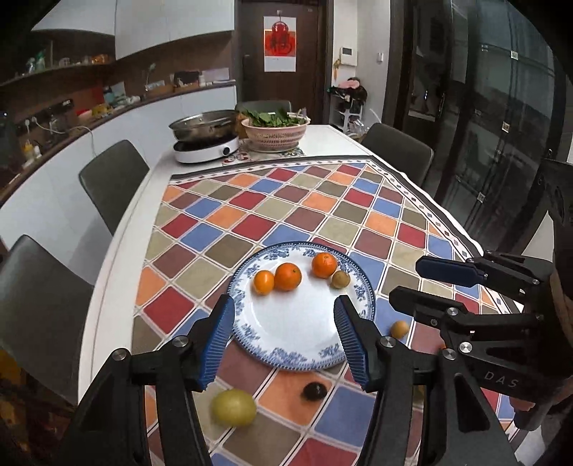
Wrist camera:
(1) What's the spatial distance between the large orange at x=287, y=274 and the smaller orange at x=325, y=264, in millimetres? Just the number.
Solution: 61
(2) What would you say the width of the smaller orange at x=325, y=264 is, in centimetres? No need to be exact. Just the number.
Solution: 4
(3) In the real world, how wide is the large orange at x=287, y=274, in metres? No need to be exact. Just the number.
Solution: 0.04
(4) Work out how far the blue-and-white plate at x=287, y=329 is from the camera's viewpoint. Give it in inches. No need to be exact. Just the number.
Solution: 11
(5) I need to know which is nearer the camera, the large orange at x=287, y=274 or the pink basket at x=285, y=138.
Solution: large orange
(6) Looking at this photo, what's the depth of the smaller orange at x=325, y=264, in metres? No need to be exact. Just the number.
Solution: 0.33
